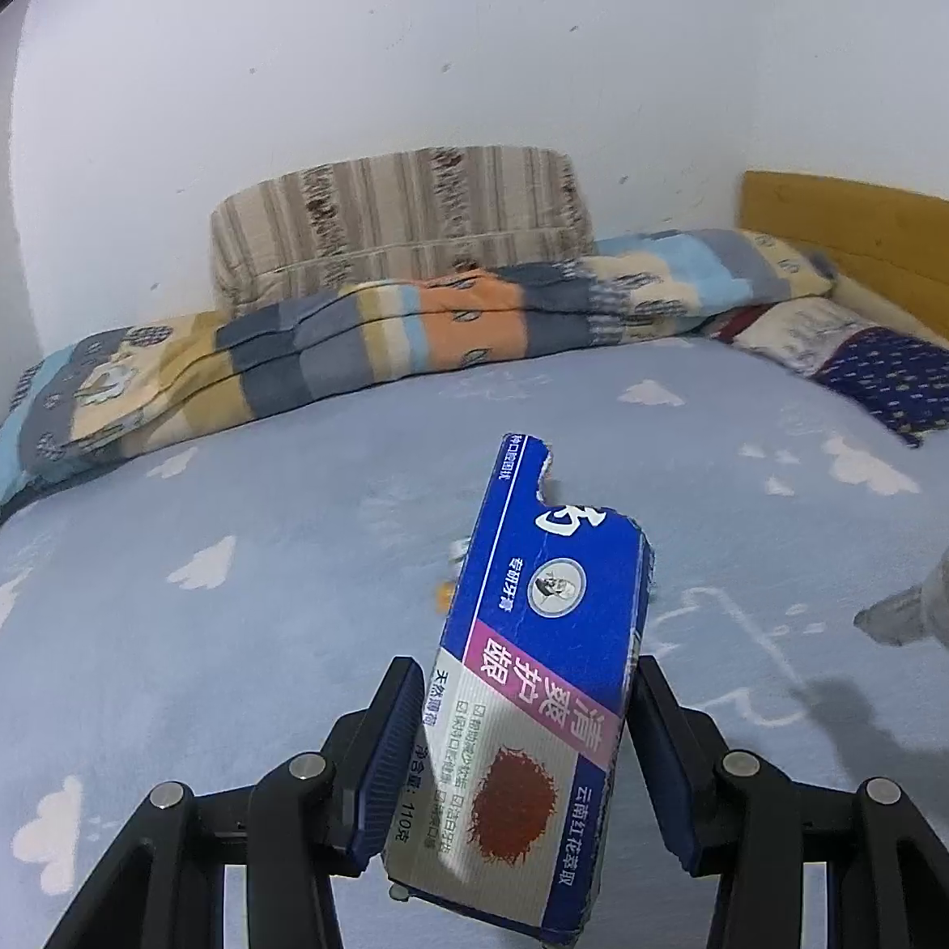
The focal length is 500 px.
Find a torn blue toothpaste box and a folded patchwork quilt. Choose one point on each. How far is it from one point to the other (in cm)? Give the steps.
Torn blue toothpaste box: pixel (551, 648), depth ≈ 10.4 cm
Folded patchwork quilt: pixel (333, 349), depth ≈ 68.2 cm
Offset across the image ≈ 43.2 cm
Depth offset = 68.2 - 10.4 = 57.8 cm
Straight-line distance = √(offset across the image² + depth offset²) = √(43.2² + 57.8²) = 72.2 cm
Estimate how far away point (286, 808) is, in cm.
6.3
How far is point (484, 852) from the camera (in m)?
0.084
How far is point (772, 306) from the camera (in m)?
0.823
